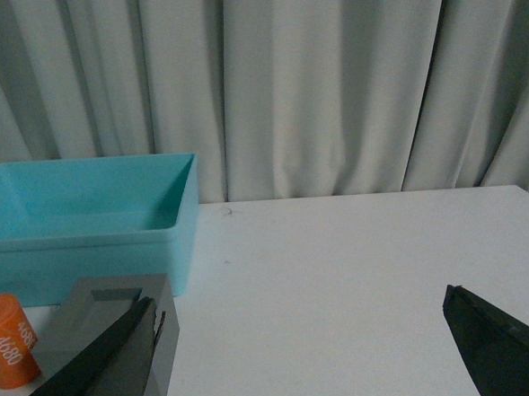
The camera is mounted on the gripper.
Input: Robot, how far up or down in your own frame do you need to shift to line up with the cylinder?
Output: 17.5 centimeters down.
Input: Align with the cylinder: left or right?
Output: Left.
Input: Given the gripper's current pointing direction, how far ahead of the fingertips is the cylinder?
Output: Approximately 13.8 centimeters.
